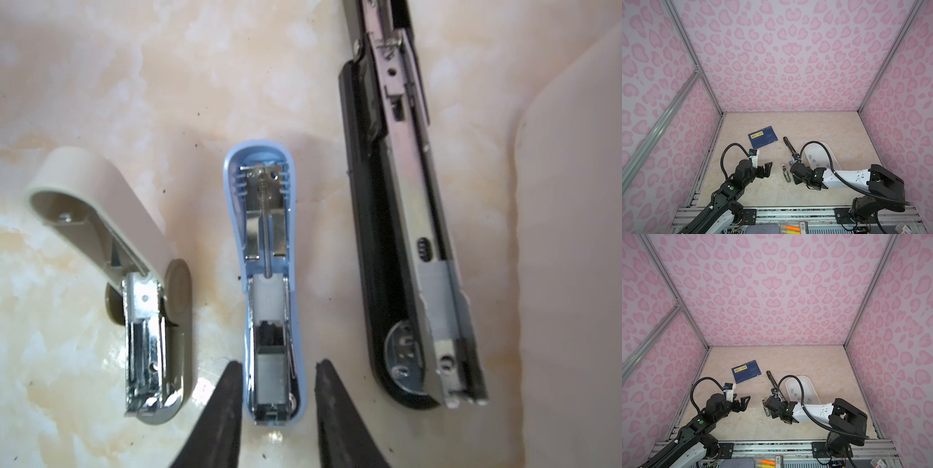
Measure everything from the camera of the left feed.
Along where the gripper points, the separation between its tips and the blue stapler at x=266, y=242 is 41 mm.
